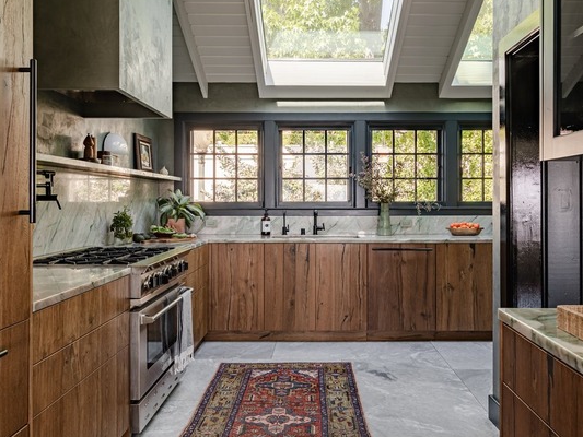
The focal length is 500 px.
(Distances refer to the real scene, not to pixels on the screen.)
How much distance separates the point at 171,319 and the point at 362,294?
1.84 meters

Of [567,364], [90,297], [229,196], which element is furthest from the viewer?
[229,196]

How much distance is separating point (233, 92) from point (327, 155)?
1142 millimetres

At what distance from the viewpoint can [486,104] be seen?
490 cm

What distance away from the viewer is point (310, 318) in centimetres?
441

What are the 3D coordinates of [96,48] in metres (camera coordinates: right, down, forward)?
(-1.01, -0.89, 2.62)

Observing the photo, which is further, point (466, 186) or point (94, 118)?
point (466, 186)

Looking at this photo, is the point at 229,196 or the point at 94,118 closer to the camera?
the point at 94,118

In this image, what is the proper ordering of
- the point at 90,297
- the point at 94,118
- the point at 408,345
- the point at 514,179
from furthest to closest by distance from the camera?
the point at 408,345 > the point at 94,118 > the point at 514,179 > the point at 90,297

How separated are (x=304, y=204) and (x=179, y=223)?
1.24 metres

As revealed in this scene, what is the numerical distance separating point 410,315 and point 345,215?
1206mm

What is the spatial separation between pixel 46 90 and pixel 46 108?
19 centimetres

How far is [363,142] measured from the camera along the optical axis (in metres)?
5.00

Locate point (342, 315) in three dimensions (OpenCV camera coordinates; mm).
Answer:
(455, 846, 4391)

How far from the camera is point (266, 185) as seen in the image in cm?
505

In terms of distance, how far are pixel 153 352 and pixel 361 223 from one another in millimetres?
2705

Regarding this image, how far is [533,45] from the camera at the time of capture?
7.83ft

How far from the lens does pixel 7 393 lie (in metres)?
1.43

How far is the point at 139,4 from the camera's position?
9.46 feet

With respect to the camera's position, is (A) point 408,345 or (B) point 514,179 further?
(A) point 408,345

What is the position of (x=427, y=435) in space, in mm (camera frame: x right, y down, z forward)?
(705, 1123, 2597)

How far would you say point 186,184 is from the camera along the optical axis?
5.11m

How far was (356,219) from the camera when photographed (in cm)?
501
